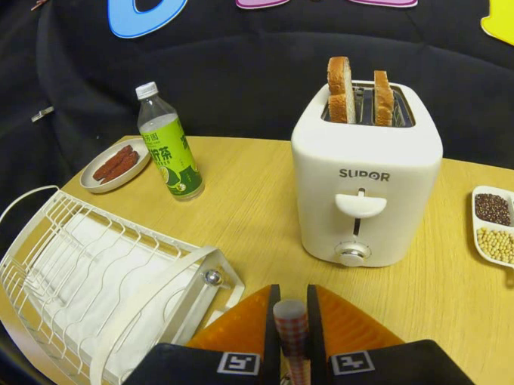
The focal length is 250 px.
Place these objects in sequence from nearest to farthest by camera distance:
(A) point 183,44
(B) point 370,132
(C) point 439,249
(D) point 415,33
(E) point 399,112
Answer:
(B) point 370,132 < (E) point 399,112 < (C) point 439,249 < (D) point 415,33 < (A) point 183,44

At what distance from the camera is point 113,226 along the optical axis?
36.3 cm

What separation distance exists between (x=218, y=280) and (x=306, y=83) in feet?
1.464

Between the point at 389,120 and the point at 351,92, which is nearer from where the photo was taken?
the point at 389,120

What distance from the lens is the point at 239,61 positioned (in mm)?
458

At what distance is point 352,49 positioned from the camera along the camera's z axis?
1.200 feet

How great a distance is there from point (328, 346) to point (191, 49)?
2.016 ft

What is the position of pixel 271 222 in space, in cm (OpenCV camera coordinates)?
(1.9, 4.7, 32.7)

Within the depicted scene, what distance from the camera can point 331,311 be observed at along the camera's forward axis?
0.106 meters

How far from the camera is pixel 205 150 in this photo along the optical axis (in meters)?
0.528

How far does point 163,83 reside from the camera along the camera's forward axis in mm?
555

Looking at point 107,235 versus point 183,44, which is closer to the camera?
point 107,235

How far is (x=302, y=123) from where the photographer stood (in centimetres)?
19.8

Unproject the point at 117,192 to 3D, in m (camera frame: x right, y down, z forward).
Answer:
(-0.294, 0.001, 0.460)

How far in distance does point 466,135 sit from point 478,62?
0.667 feet

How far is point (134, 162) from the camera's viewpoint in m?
0.510

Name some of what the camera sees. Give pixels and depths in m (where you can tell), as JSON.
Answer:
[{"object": "dish rack", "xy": [56, 249]}, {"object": "desk", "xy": [450, 301], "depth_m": 0.175}, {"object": "spoon", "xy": [290, 324], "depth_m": 0.088}]

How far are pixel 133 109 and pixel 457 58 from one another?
862 millimetres
